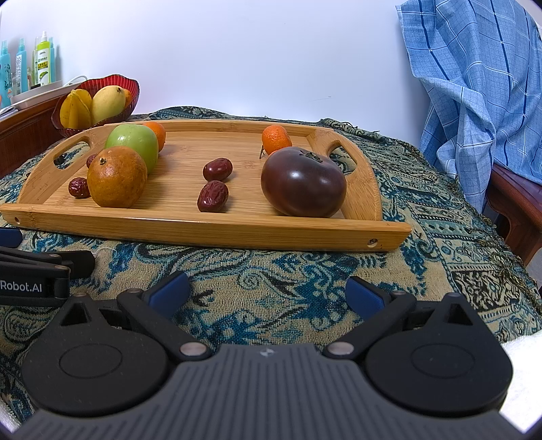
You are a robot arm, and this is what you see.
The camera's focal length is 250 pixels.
(1) If this photo were mirrored horizontally, would the starfruit at x=76, y=108 appear to the right or left of the dark purple tomato at x=303, y=181?
Solution: right
(2) If I drag the dark purple tomato at x=303, y=181 straight away from the starfruit at x=76, y=108, which way does it move in the image, left or right?
Solution: right
(3) If you faced the camera, which of your ears, right or left, would be nearer to the patterned cloth at x=457, y=237?
Solution: left
